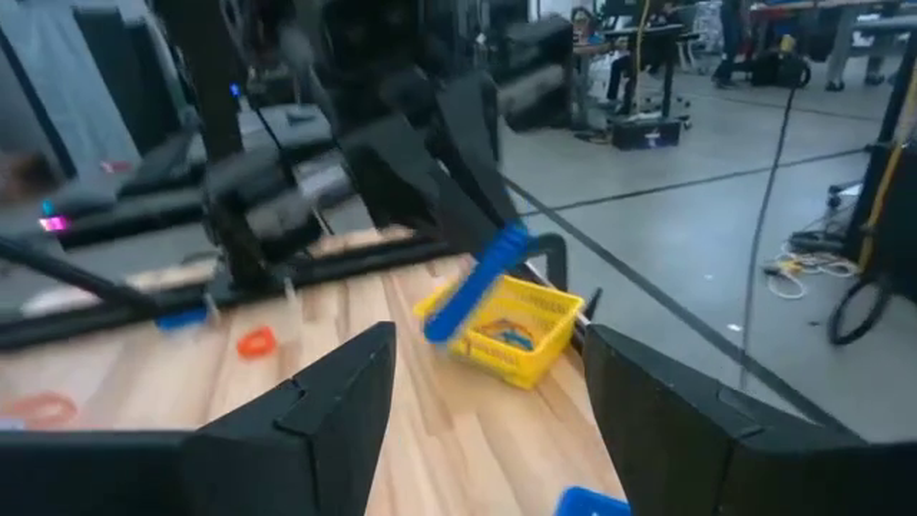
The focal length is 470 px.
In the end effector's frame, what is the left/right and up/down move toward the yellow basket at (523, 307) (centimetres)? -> right: 7 / down: 19
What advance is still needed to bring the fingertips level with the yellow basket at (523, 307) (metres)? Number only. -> 0.40
